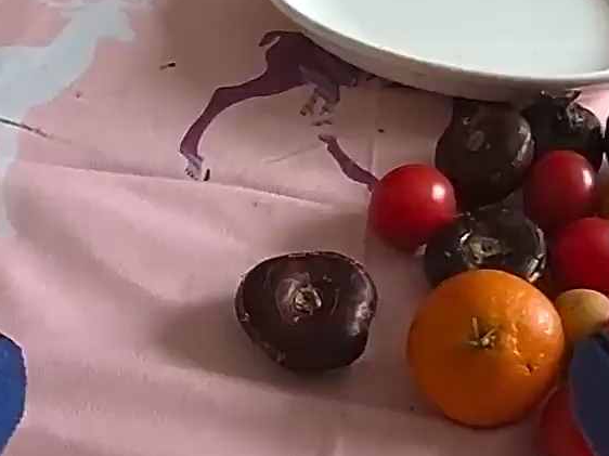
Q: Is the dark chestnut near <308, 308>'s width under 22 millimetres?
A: no
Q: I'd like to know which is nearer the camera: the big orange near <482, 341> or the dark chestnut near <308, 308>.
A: the big orange
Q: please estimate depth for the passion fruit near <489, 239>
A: 22 centimetres
